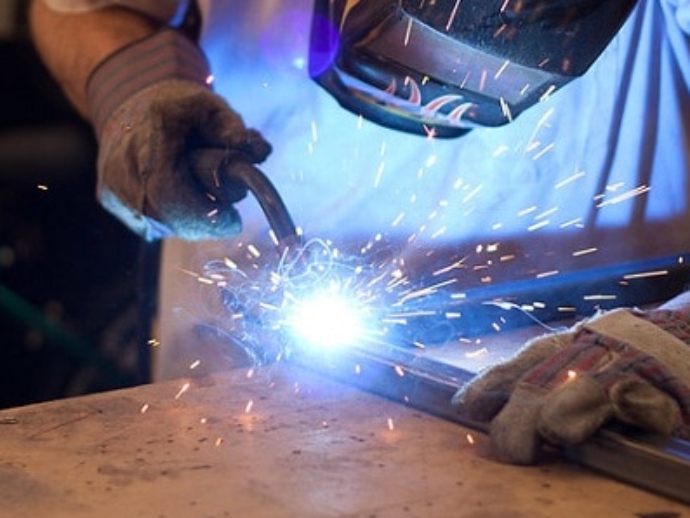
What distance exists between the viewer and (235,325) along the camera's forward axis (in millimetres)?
1681

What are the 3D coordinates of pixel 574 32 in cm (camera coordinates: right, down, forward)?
(18, -18, 132)

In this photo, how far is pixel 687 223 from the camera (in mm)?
2009

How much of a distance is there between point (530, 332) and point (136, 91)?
0.48m

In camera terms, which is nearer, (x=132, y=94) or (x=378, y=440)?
(x=378, y=440)

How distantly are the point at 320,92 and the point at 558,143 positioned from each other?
28cm

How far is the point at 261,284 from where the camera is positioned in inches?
65.8

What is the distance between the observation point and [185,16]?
196cm

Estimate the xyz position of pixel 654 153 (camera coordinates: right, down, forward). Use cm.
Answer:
(37, -12, 197)

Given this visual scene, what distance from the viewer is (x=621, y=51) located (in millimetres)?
1918

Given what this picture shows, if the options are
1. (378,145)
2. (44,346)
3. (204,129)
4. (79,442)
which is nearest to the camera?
(79,442)

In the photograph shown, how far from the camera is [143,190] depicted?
155 centimetres

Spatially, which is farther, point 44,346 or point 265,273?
point 44,346

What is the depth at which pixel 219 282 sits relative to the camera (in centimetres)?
189

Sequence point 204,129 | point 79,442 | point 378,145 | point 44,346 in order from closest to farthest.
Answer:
point 79,442, point 204,129, point 378,145, point 44,346

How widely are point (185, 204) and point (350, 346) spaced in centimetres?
20

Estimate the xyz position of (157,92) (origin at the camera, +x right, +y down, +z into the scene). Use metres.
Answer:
(-0.18, -0.16, 1.62)

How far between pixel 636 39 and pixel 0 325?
2498 millimetres

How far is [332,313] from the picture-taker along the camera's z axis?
158cm

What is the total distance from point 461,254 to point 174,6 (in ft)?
1.46

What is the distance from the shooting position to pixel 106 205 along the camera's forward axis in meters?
1.69

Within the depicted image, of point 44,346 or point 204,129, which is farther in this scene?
point 44,346

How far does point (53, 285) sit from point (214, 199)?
2671 millimetres
